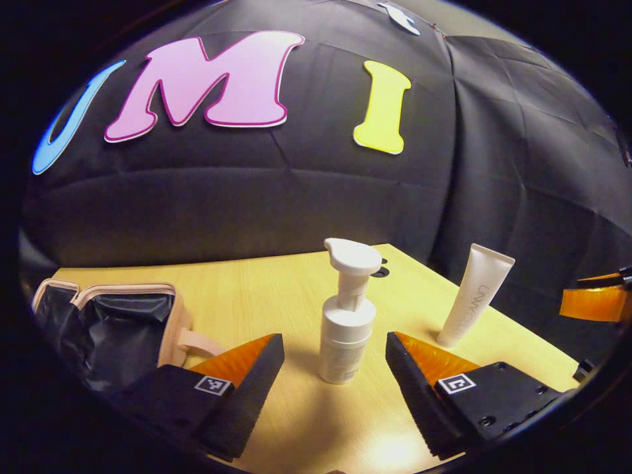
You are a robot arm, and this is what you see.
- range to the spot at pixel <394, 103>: 0.403 metres
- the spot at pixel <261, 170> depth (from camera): 0.382 metres
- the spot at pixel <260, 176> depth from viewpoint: 0.387 metres
